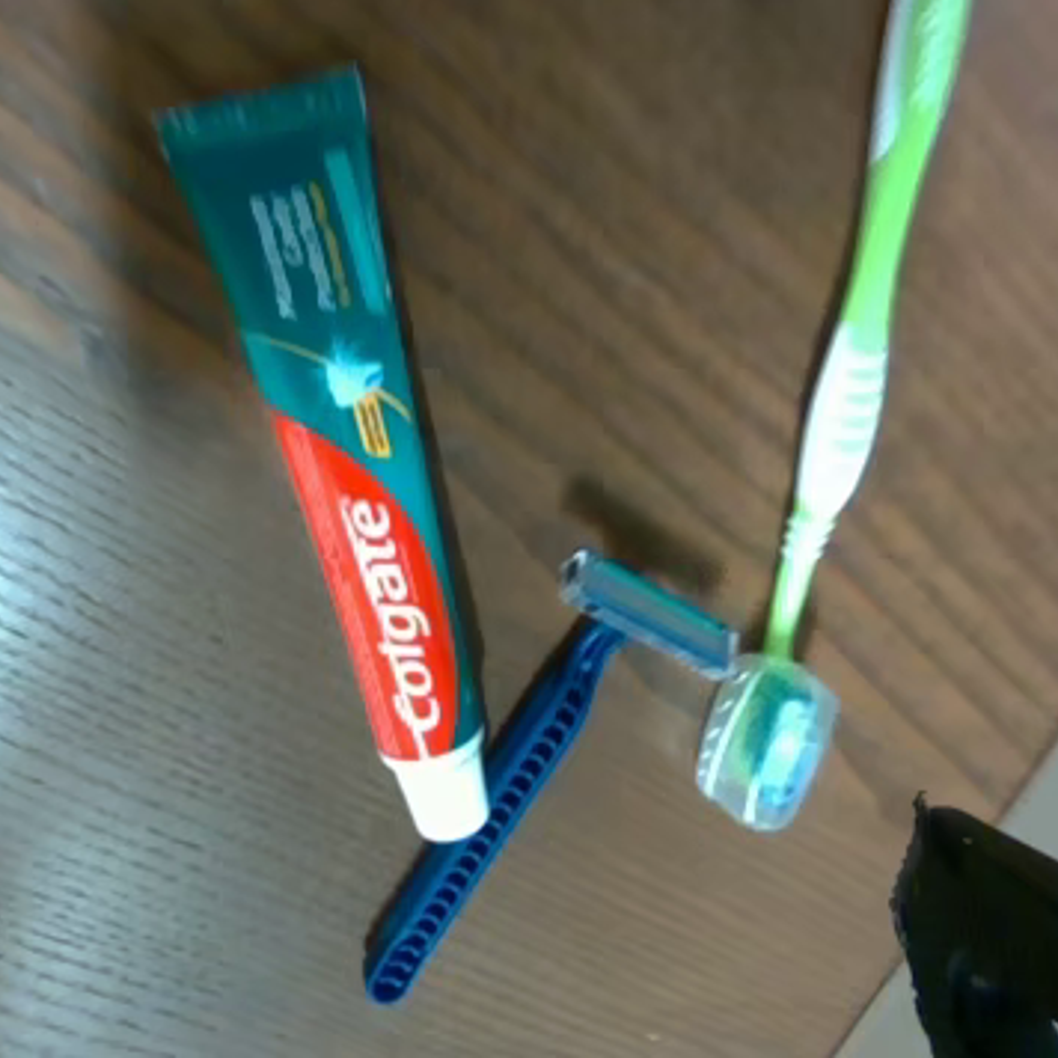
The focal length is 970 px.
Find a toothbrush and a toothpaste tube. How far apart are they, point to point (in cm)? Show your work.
Toothbrush: pixel (925, 34), depth: about 17.8 cm
Toothpaste tube: pixel (271, 161), depth: about 15.9 cm
Offset in the image plane: about 12.3 cm
Depth offset = 17.8 - 15.9 = 1.9 cm
Total distance = sqrt(offset in the image plane^2 + depth offset^2) = sqrt(12.3^2 + 1.9^2) = 12.4 cm
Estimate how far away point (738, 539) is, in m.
0.214
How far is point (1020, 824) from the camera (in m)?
0.253
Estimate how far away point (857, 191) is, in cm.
19.5
